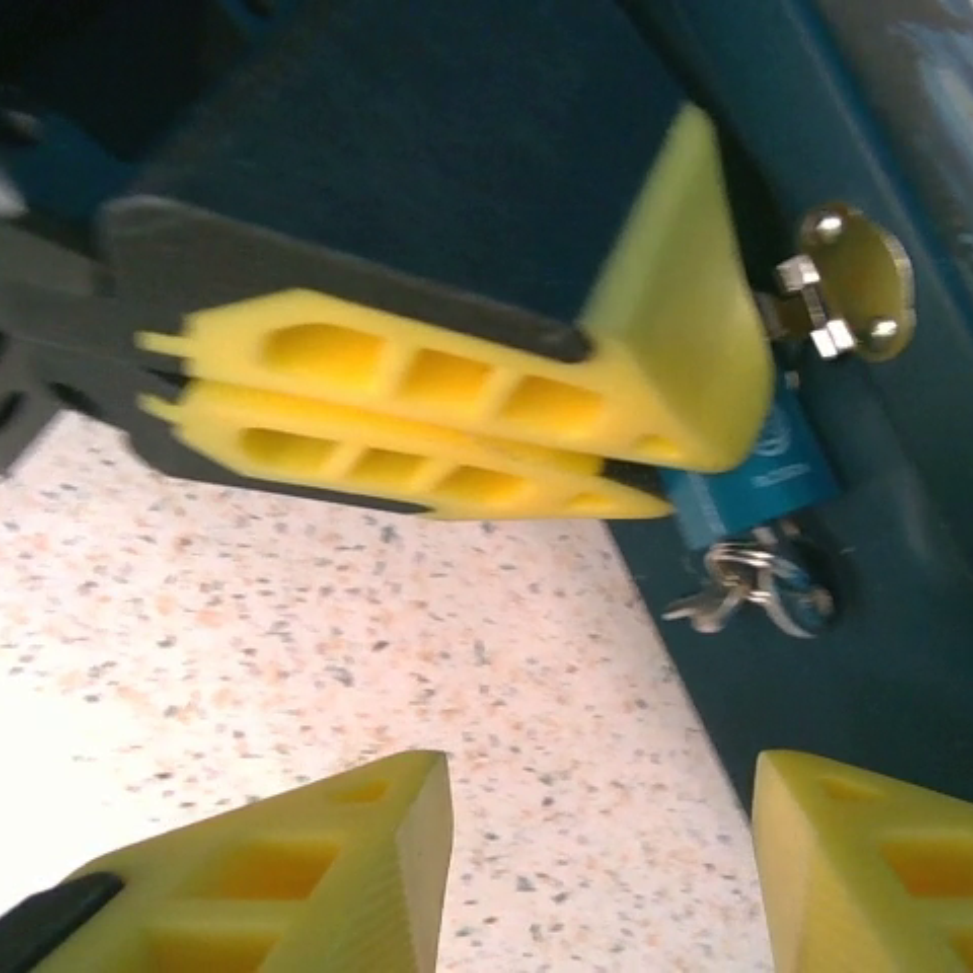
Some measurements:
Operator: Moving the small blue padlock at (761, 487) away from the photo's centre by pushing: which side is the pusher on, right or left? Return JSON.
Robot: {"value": "left"}
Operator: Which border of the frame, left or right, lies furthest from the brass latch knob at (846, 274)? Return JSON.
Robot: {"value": "left"}
